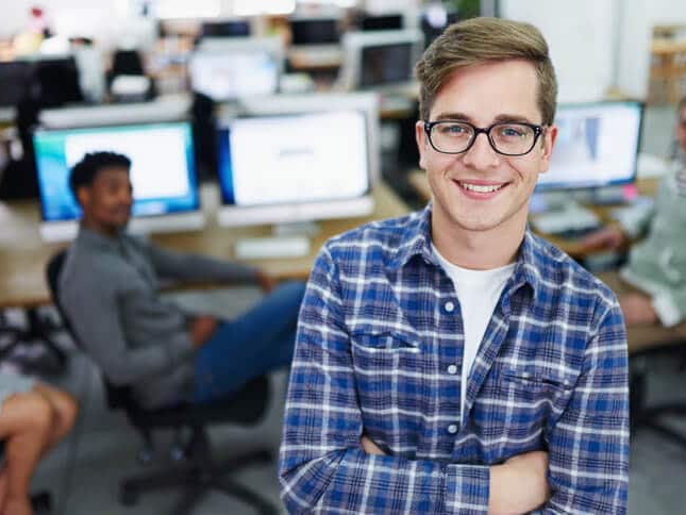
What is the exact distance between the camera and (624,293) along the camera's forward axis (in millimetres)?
2517

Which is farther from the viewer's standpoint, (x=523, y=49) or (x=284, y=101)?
(x=284, y=101)

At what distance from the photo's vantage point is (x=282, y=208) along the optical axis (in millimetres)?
2728

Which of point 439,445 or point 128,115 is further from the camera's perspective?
point 128,115

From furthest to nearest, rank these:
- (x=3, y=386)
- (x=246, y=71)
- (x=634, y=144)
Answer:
(x=246, y=71)
(x=634, y=144)
(x=3, y=386)

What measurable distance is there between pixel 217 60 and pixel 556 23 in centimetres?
245

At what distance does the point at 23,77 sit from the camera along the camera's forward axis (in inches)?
199

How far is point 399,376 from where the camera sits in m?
1.17

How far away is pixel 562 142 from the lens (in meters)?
2.81

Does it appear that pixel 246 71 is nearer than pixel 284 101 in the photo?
No

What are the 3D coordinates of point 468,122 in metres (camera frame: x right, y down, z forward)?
(0.19, -0.20, 1.03)

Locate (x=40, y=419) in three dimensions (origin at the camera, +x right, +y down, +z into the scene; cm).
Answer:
(-89, 48, 204)

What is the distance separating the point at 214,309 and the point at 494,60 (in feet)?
10.2

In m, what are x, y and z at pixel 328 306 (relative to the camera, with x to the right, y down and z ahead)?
(-0.03, 0.08, 1.17)

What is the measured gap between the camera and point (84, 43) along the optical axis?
18.0 feet

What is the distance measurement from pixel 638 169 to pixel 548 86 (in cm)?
253

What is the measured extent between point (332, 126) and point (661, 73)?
2.40 metres

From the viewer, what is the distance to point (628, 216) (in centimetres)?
272

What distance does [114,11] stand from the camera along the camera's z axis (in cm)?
961

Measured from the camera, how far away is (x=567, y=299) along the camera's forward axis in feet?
3.68

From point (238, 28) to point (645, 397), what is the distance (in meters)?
5.38

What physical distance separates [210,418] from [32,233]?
1.29 metres

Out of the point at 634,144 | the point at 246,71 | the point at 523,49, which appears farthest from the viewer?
the point at 246,71
